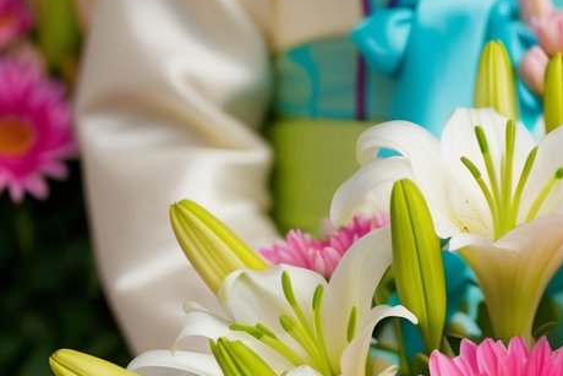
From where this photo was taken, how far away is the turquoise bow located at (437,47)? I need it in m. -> roughly 1.417 meters
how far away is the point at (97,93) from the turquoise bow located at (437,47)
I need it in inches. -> roughly 10.4 inches
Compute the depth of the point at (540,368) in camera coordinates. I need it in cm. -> roughly 100.6 centimeters
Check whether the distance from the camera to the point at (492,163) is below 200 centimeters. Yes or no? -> yes
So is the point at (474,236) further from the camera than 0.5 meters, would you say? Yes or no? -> yes
